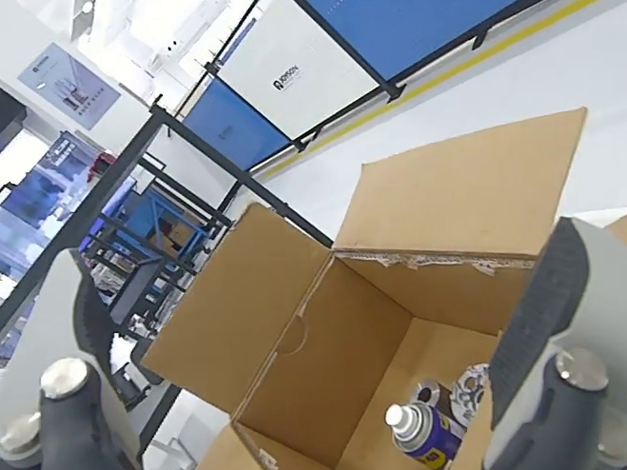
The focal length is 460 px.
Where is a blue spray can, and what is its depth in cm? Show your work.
Pixel: (427, 435)
Endpoints: (409, 455), (434, 408)
Span in pixels = √((434 − 409)² + (455 − 408)²) = 53 px
Real span ≈ 4.2 cm
Depth = focal length × real span ÷ span in pixels = 460 × 4.2 ÷ 53 = 36.5 cm
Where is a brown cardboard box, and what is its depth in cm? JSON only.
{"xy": [301, 338], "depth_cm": 53.1}
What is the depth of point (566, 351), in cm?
7.4
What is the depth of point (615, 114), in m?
1.460
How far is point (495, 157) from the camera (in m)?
0.389
